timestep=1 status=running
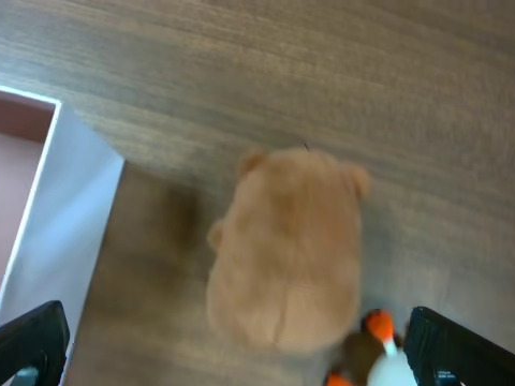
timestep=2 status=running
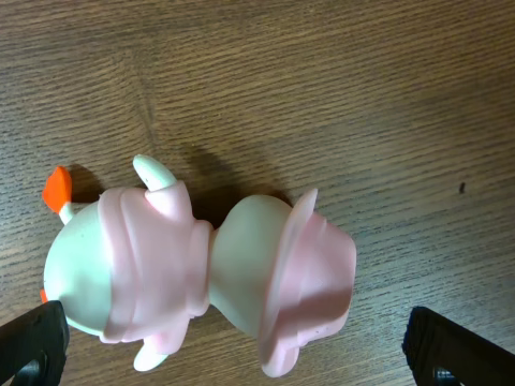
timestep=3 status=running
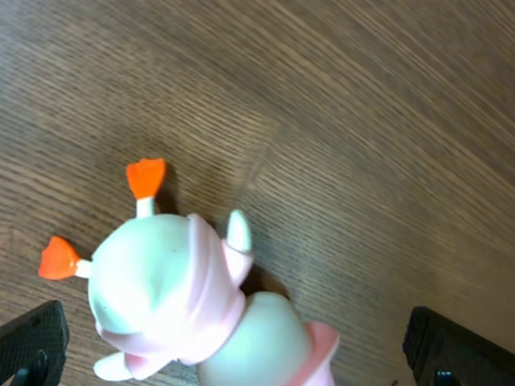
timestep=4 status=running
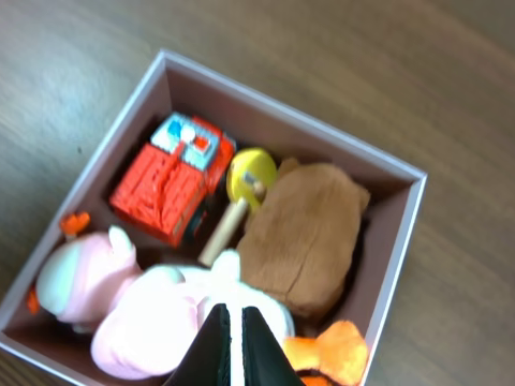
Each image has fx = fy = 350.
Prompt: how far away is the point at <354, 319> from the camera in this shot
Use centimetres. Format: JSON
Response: {"value_cm": 22.1}

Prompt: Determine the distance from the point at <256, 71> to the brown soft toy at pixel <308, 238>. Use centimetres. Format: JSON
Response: {"value_cm": 19.1}

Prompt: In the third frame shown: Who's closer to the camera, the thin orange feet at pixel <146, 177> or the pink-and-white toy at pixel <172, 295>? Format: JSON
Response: {"value": "pink-and-white toy"}

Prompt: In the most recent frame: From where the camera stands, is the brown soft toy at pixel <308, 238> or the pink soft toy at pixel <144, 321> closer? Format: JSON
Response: {"value": "pink soft toy"}

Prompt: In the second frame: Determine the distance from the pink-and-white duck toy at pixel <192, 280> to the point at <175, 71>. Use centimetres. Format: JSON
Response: {"value_cm": 8.4}

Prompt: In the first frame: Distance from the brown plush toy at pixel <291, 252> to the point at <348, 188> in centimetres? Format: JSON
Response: {"value_cm": 4.2}

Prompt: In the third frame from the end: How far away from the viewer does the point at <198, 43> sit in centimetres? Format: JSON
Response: {"value_cm": 14.2}

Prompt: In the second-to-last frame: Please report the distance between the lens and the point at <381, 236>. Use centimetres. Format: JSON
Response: {"value_cm": 18.5}

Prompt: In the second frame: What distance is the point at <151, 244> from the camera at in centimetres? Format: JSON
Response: {"value_cm": 11.0}

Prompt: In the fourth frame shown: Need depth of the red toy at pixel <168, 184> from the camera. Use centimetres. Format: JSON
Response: {"value_cm": 22.3}

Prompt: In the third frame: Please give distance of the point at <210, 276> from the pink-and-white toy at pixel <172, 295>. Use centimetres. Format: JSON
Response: {"value_cm": 1.4}

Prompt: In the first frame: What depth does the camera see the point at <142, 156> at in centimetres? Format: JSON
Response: {"value_cm": 23.0}

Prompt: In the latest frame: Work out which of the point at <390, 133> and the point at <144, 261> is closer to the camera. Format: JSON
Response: {"value": "point at <144, 261>"}

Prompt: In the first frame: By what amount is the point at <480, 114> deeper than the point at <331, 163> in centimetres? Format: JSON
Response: {"value_cm": 9.5}

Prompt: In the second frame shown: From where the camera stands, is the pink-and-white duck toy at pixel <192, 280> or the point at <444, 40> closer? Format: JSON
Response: {"value": "pink-and-white duck toy at pixel <192, 280>"}

